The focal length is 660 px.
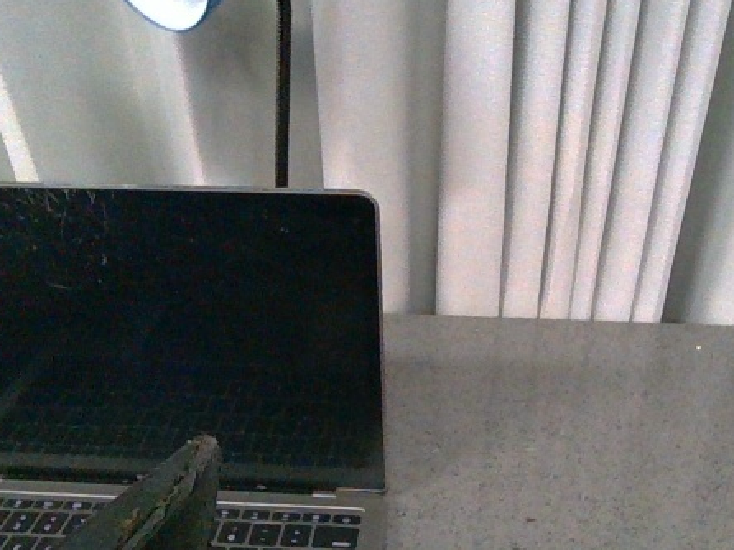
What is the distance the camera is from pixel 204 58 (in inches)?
21.31

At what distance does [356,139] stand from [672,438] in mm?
341

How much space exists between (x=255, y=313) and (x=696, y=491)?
0.31m

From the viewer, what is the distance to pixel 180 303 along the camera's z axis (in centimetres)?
35.9

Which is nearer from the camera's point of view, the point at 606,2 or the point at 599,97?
the point at 606,2

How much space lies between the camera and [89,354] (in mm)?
386

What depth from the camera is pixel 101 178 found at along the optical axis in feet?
2.06

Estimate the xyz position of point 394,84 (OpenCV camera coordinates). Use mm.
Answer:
(22, -152, 532)

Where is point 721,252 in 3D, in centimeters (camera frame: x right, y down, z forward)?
(32.2, -2.1, 57.1)

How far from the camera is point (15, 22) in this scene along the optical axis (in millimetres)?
537

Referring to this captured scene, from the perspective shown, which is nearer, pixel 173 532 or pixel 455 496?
pixel 173 532

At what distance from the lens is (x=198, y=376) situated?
38.5cm

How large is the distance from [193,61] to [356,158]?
0.484 feet

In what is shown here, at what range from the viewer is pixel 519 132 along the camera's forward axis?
20.65 inches

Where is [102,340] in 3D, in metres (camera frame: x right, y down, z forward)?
(-0.148, 0.037, 0.379)

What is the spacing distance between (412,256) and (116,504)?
561 millimetres

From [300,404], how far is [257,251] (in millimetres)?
103

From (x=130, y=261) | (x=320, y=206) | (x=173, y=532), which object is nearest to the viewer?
(x=173, y=532)

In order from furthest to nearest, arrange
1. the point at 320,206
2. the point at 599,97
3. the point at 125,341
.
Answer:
the point at 599,97 > the point at 125,341 > the point at 320,206

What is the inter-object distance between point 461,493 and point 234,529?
0.479 feet

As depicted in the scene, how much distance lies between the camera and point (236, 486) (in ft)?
1.43

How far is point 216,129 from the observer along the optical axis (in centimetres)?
56.9

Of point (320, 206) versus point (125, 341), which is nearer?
point (320, 206)
